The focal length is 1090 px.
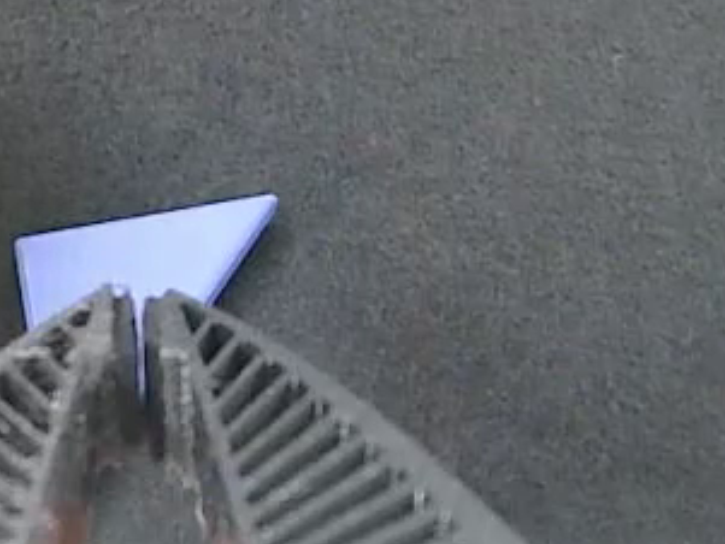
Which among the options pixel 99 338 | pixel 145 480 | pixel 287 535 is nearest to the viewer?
pixel 287 535

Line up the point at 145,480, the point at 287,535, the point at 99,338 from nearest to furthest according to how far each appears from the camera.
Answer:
1. the point at 287,535
2. the point at 99,338
3. the point at 145,480

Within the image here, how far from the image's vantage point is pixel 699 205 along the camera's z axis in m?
0.221

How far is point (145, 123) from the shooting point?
0.206 m

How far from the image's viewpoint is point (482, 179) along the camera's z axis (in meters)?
0.214

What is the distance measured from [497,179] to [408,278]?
1.10 inches

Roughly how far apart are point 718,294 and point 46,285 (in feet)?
0.405

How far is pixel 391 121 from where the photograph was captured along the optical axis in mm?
215

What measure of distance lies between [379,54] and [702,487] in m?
0.099

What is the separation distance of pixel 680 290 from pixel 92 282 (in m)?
0.108

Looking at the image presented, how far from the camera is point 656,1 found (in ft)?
0.779

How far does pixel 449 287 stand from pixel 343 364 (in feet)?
0.082

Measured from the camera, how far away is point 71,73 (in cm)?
20.7

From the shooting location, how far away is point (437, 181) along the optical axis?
212mm

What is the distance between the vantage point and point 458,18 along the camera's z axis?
0.227 meters

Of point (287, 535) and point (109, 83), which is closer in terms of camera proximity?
point (287, 535)

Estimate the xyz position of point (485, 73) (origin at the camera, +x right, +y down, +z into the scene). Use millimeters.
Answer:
(25, -40, 223)

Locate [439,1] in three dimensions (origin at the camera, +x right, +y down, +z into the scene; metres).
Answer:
(0.016, -0.056, 0.228)

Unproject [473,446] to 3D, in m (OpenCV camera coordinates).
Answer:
(0.019, 0.030, 0.196)

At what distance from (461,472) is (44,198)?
0.290ft

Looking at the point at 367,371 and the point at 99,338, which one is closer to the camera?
the point at 99,338

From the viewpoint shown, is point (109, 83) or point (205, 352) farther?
point (109, 83)

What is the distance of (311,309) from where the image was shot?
0.199 meters
